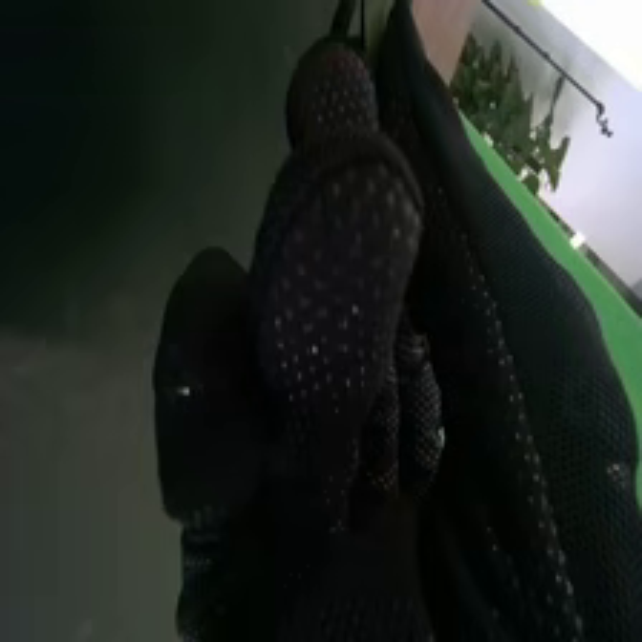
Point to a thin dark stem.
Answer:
(345, 18)

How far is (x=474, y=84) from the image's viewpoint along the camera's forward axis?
5.439 feet
